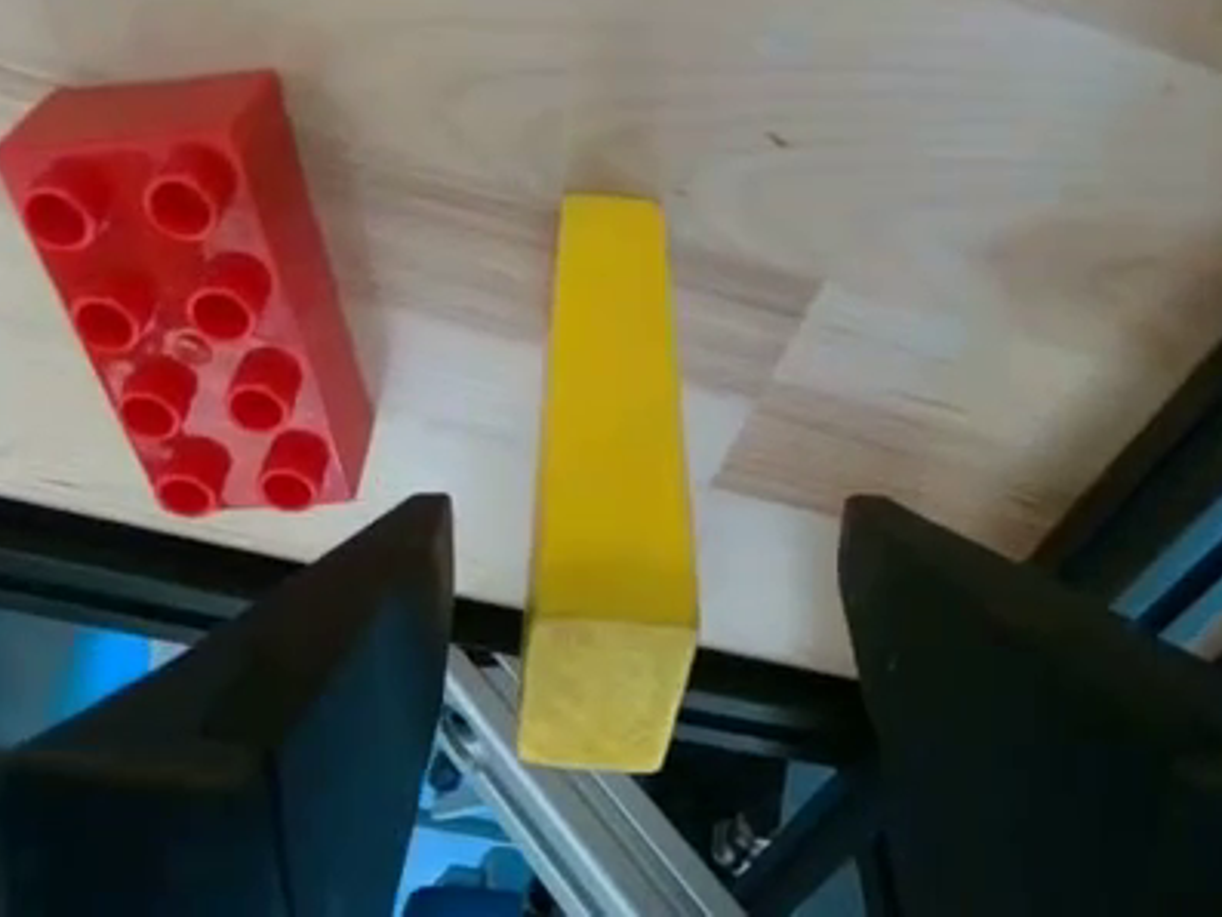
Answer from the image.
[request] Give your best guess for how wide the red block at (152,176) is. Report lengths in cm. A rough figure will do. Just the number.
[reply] 4
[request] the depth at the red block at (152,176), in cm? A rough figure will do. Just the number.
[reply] 12
